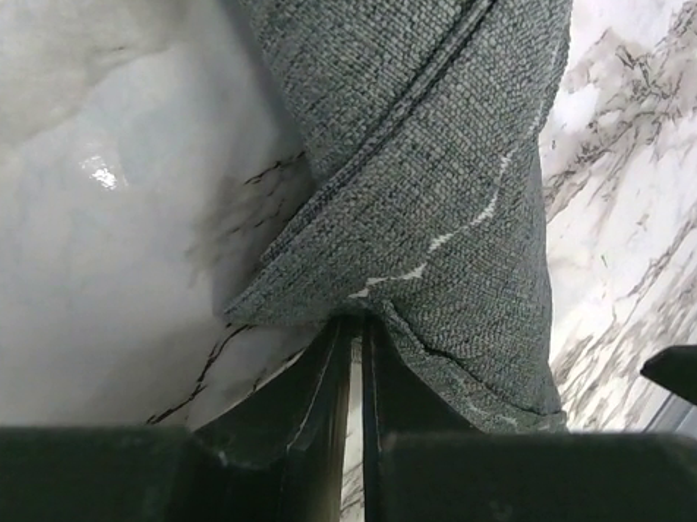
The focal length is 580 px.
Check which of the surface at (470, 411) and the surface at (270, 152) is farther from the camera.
The surface at (470, 411), it's more distant.
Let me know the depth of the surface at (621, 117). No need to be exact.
It's about 235 millimetres away.
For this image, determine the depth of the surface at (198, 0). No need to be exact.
102 millimetres, roughly.
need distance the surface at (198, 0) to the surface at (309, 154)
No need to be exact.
approx 33 millimetres
